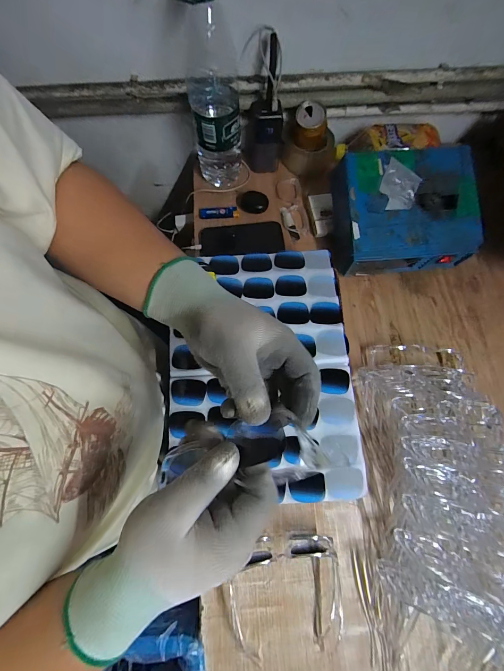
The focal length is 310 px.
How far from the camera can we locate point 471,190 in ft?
1.785

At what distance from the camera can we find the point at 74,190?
0.288 meters

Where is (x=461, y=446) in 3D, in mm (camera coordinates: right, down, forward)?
(294, 156, 434)

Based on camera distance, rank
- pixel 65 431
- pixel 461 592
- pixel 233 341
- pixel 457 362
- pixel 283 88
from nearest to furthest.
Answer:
pixel 233 341
pixel 65 431
pixel 461 592
pixel 457 362
pixel 283 88

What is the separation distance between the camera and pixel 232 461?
21.5cm

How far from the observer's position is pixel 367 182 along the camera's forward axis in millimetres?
550

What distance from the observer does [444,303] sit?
61.3cm

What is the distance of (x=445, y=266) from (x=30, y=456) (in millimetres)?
719

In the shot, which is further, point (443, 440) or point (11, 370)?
point (443, 440)

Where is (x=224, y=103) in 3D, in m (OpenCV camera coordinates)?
(-0.052, -0.437, 0.582)

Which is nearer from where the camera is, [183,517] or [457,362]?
[183,517]

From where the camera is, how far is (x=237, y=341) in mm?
235

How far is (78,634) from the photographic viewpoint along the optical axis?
0.635 feet

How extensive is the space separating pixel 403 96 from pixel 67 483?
2.798 feet

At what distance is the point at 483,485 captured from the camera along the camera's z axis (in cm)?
41.8

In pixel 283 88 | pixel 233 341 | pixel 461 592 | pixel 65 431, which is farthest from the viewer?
pixel 283 88

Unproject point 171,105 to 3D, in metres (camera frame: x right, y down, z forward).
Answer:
(-0.157, -0.449, 0.604)

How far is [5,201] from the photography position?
0.230m

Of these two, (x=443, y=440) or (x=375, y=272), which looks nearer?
(x=443, y=440)

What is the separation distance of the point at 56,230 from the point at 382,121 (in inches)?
28.72

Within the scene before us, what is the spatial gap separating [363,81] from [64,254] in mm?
652

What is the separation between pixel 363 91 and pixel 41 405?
2.525 ft

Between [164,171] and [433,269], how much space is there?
0.677m
